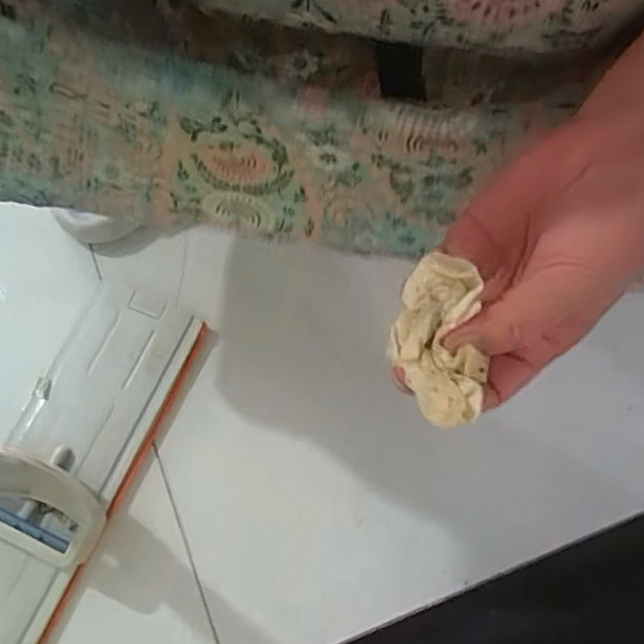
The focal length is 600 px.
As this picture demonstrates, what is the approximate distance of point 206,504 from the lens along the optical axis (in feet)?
1.825

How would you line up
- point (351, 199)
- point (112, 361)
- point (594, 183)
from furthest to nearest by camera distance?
point (112, 361) → point (351, 199) → point (594, 183)

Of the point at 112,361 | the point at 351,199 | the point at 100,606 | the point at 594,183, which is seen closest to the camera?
the point at 594,183

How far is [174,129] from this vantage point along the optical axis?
1.125ft

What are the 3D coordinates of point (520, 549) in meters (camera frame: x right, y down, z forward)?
(0.182, 0.211, 0.552)

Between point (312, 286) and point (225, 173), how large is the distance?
30.1 centimetres

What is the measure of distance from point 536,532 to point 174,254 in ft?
1.496

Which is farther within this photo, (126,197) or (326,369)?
(326,369)

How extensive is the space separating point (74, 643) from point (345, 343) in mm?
382

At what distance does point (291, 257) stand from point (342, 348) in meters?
0.115

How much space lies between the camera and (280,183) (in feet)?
1.221

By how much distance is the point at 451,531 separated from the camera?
55.7 centimetres

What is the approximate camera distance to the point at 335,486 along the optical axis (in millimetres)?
574

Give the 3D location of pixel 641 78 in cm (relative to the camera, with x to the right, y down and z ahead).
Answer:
(12.2, -9.3, 25.0)

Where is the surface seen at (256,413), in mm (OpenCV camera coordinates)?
(-67, 93, 600)

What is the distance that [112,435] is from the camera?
553mm

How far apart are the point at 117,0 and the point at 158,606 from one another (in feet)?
1.524

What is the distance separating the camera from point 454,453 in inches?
23.41

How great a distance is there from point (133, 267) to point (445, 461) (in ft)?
1.235

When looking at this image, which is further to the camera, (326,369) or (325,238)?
(326,369)

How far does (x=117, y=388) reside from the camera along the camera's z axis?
1.875ft

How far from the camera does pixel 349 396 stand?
61.9 cm

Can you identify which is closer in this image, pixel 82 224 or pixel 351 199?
pixel 351 199
